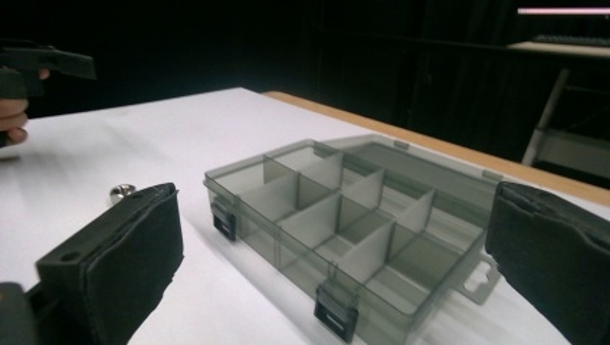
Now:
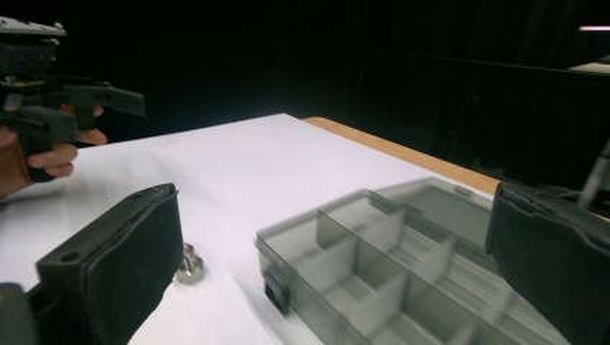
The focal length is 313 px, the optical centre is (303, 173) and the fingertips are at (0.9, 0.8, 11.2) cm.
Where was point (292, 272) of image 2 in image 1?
[235, 198]
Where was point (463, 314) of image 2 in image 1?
[380, 221]
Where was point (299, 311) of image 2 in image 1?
[245, 237]
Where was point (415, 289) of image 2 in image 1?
[345, 211]
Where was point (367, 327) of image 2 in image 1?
[303, 237]
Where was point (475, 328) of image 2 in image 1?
[388, 228]
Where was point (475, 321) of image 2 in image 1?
[388, 223]
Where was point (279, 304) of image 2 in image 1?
[226, 232]
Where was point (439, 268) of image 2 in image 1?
[371, 200]
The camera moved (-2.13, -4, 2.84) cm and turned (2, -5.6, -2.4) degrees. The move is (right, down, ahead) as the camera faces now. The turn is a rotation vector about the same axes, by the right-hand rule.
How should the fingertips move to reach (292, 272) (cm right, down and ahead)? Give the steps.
Same point in image 1: (235, 198)
Lens distortion: small
Without the rotation = (235, 198) rotated by (-2, 5.6, 2.4) degrees = (265, 206)
Parallax in y = 206 - 272 = -66 px
Pixels from centre = 206 - 173 = 33 px
Depth = (focal length * move down - pixels from centre * move ahead) / parallax = (313 * (-4) - 33 * 2.84) / (-66) = (-1252 - 93.72) / (-66) = -1345.72 / (-66) = 20.4 cm
Right of the camera = (x - centre x) * depth / focal length = (292 - 303) * 20.4 / 313 = -0.7 cm
Down from the camera = (y - centre y) * depth / focal length = (272 - 173) * 20.4 / 313 = 6.5 cm
Offset = (right, down, depth) - fingertips = (-0.7, 6.5, 20.4) - (0.9, 0.8, 11.2) = (-1.6, 5.7, 9.2) cm
Between the fingers? no
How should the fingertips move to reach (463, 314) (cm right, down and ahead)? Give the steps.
Same point in image 1: (380, 221)
Lens distortion: small
Without the rotation = (380, 221) rotated by (-2, 5.6, 2.4) degrees = (412, 238)
Parallax in y = 238 - 314 = -76 px
Pixels from centre = 238 - 173 = 65 px
Depth = (focal length * move down - pixels from centre * move ahead) / parallax = (313 * (-4) - 65 * 2.84) / (-76) = (-1252 - 184.6) / (-76) = -1436.6 / (-76) = 18.9 cm
Right of the camera ~ 9.8 cm
Down from the camera ~ 8.6 cm
Offset = (right, down, depth) - fingertips = (9.8, 8.6, 18.9) - (0.9, 0.8, 11.2) = (8.9, 7.8, 7.7) cm
Between the fingers? no
